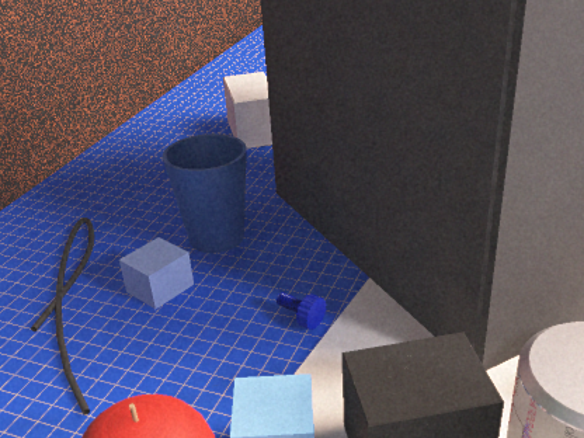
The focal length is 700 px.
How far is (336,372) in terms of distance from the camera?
0.458m

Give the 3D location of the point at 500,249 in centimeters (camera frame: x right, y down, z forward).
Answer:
(11.9, 1.7, 40.1)

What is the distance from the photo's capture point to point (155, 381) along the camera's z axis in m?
0.464

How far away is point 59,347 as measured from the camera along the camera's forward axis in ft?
1.617

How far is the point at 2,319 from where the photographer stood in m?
0.531

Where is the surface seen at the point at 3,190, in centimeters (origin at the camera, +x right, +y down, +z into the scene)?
(-32.9, -3.3, 81.2)

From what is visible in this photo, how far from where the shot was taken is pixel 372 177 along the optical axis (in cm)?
49.5

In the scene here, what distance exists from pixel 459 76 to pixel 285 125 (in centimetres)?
24.2

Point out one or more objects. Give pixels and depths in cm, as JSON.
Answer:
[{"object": "bolt", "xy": [305, 309], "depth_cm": 48.7}, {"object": "block", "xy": [156, 273], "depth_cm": 51.9}]

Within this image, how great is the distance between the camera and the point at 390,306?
0.513 meters

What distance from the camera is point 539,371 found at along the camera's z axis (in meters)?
0.280

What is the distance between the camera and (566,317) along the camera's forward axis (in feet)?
1.539
